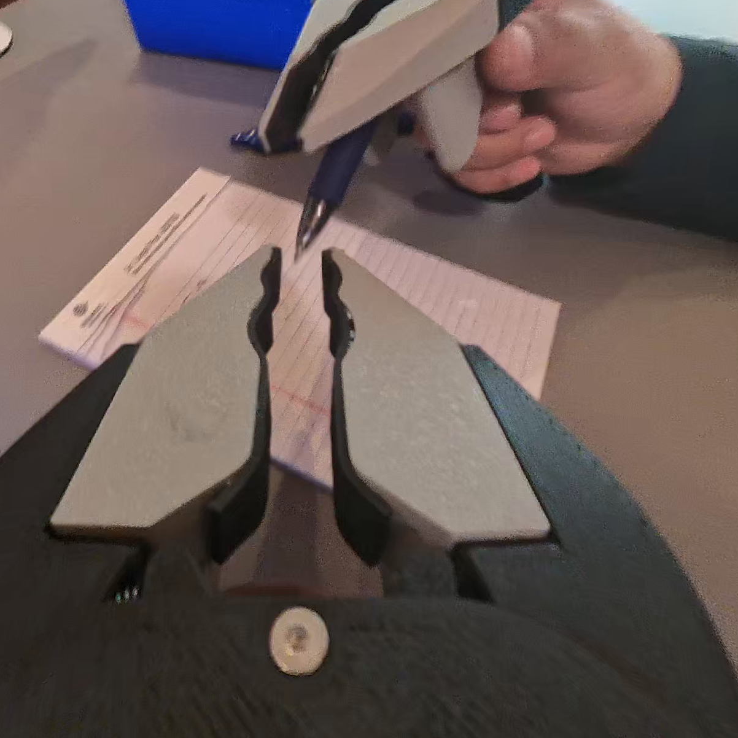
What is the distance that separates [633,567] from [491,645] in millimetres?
24

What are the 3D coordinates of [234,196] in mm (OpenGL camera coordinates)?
(-76, 97, -255)

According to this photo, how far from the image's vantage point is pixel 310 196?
141 millimetres

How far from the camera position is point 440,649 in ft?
0.18

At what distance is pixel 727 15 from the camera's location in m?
0.44

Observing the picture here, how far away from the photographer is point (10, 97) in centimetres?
26.9

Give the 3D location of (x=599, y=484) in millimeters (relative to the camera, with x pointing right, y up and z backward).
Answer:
(31, -15, -78)

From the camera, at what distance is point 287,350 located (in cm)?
21.7

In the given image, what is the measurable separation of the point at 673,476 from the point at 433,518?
0.18 m

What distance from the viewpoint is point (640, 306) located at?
26.0cm

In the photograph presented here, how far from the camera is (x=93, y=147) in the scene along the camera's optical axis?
25.8 centimetres

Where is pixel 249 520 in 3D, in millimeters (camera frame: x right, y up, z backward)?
(-19, -22, -78)

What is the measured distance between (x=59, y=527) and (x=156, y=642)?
0.075ft

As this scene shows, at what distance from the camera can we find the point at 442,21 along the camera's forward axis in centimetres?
11.9

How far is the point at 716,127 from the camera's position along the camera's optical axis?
0.23 m

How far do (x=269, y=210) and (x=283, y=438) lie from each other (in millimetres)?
127
